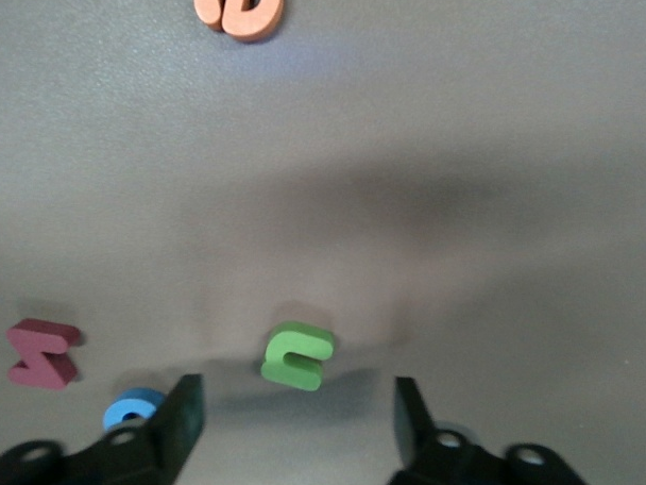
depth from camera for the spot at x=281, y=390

168 mm

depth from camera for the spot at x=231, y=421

172 mm

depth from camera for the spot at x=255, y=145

142 mm

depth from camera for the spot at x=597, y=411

171 mm

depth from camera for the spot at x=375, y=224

149 mm

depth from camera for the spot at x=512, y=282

155 mm

